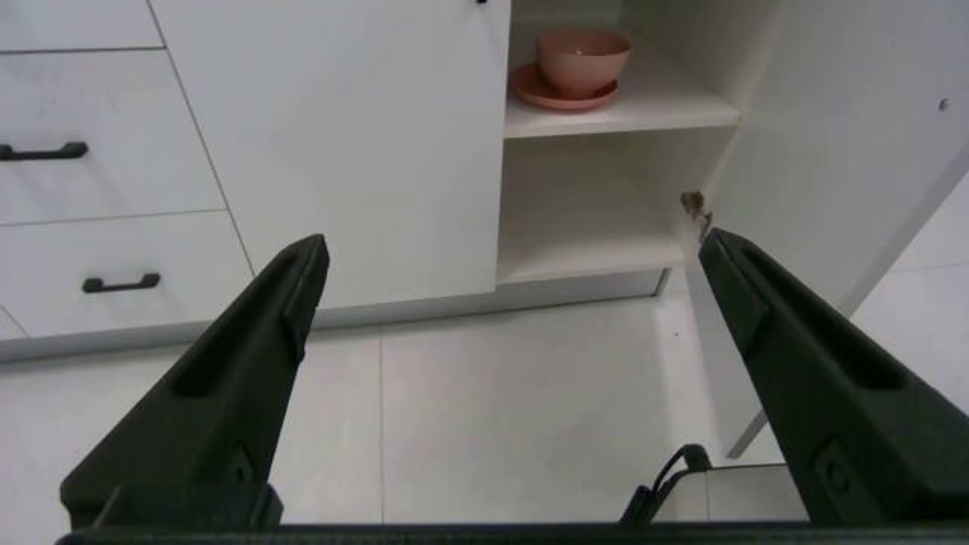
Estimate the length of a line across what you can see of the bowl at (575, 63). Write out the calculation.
True size ≈ 12.5 cm
Edge pixels: (538, 63), (624, 63)
Apparent size = 624 - 538 = 86 px
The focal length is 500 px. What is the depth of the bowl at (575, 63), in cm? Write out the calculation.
Depth = focal length * true size / apparent size = 500 * 12.5 / 86 = 72.7 cm
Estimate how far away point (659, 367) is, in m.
0.880
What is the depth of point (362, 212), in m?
0.717
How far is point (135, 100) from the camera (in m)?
0.572
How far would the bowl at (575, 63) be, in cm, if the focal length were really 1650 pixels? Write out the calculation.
Depth = focal length * true size / apparent size = 1650 * 12.5 / 86 = 239.8 cm
